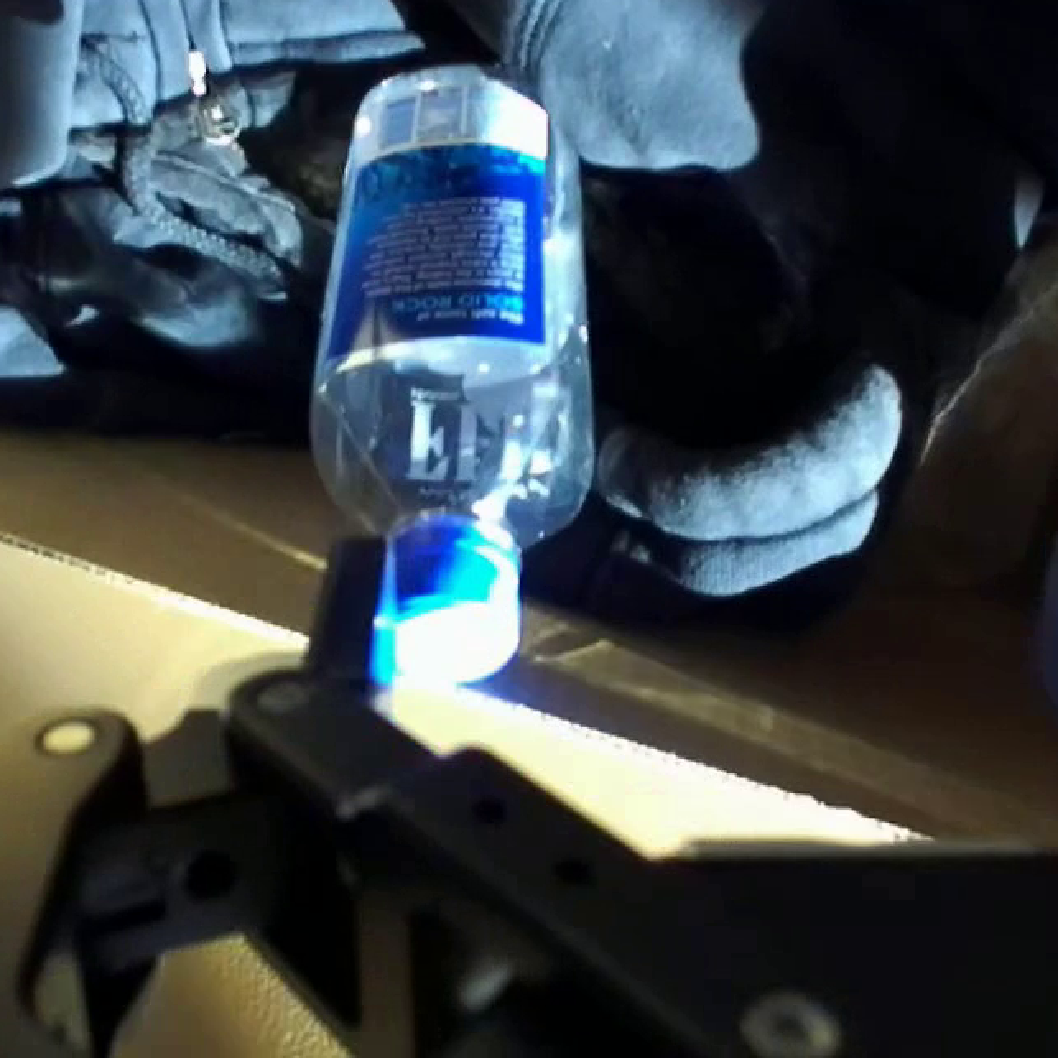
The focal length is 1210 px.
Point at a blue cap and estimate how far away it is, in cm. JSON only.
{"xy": [453, 570], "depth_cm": 24.7}
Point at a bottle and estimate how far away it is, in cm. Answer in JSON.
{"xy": [453, 422], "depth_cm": 26.5}
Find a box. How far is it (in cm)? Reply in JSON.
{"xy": [884, 714], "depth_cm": 29.9}
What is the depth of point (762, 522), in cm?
28.6
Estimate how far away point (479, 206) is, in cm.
29.6
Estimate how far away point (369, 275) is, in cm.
28.6
